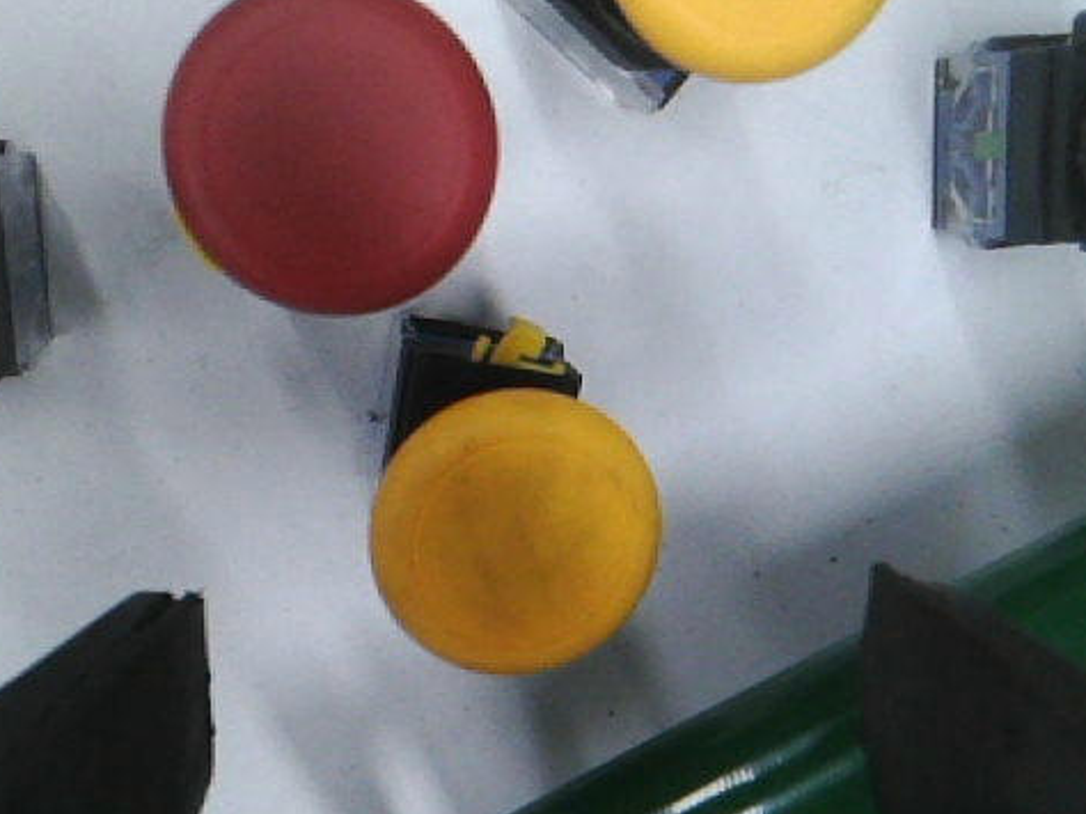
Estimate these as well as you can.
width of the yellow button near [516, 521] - 4 cm
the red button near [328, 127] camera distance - 13 cm
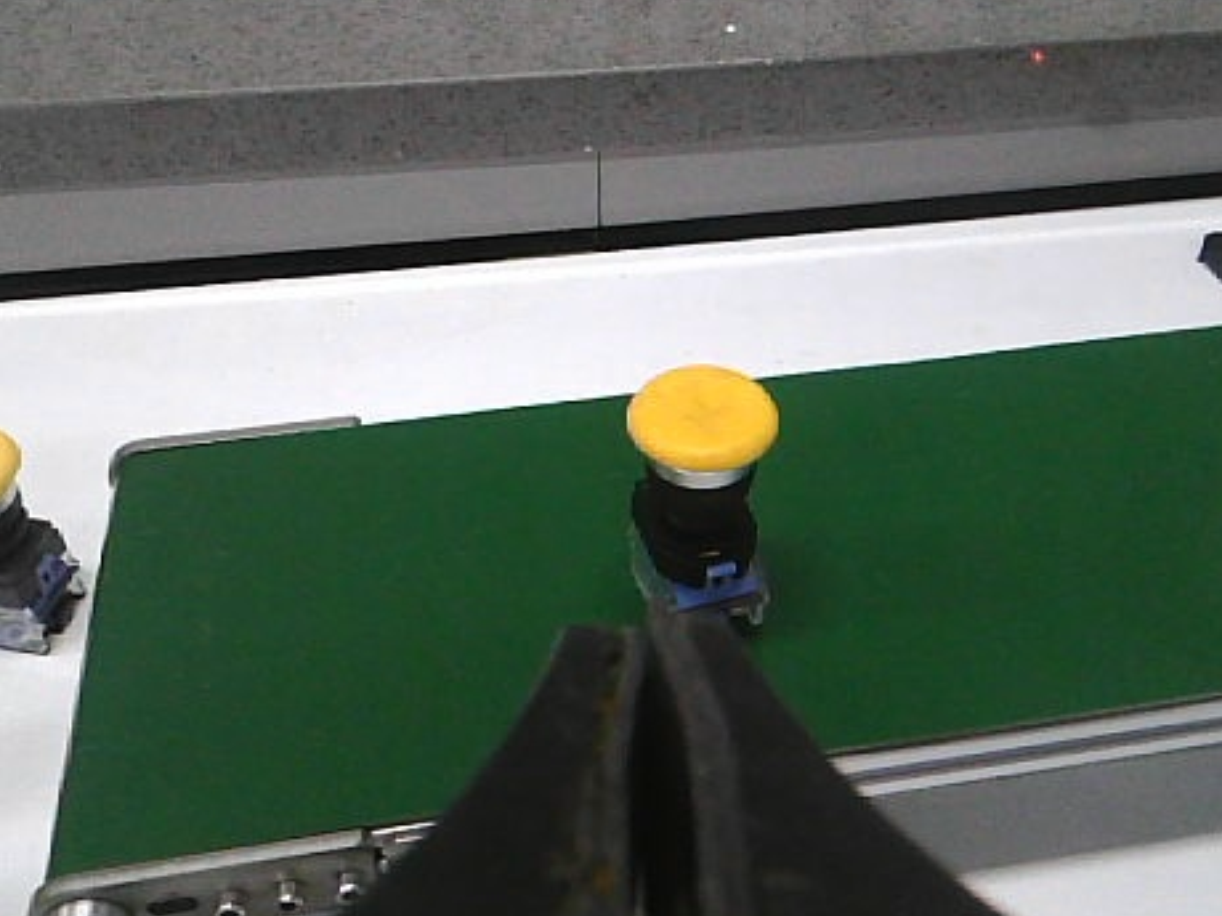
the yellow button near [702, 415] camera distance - 33 cm
